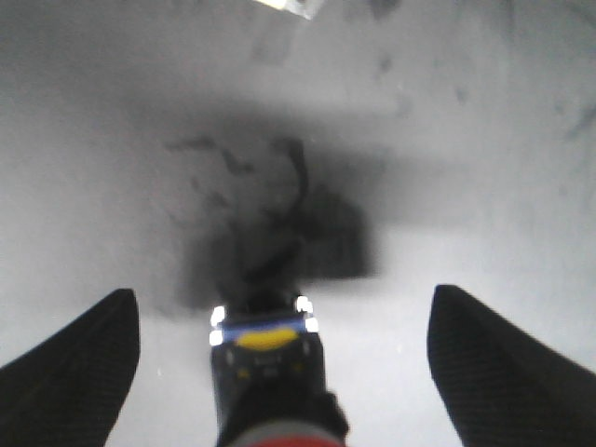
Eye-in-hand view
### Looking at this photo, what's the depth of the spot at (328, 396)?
122 mm

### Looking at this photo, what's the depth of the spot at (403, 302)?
157 mm

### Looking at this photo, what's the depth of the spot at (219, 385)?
127 mm

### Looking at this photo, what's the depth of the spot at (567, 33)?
152 mm

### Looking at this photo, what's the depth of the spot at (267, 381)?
120 mm

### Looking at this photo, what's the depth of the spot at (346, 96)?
145 mm

